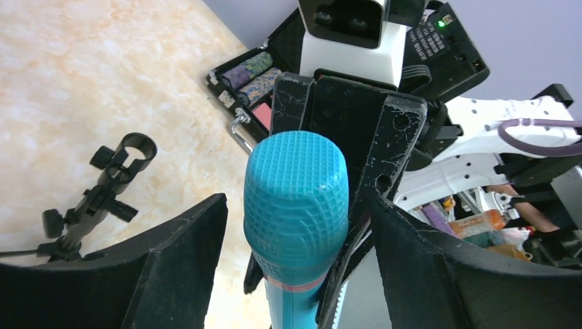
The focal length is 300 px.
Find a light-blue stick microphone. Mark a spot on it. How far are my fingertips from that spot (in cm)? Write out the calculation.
Where the fingertips would meet: at (295, 203), depth: about 14.9 cm
Light-blue stick microphone: at (296, 178), depth: about 10.2 cm
Forward = object depth - fingertip depth = 10.2 - 14.9 = -4.7 cm
Right of the fingertips: about 0.0 cm
Down from the fingertips: about -1.5 cm
Total distance = sqrt(forward^2 + right^2 + down^2) = sqrt((-4.7)^2 + 0.0^2 + (-1.5)^2) = 4.9 cm
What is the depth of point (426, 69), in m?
0.208
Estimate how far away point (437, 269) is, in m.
0.077
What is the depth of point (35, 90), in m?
0.381
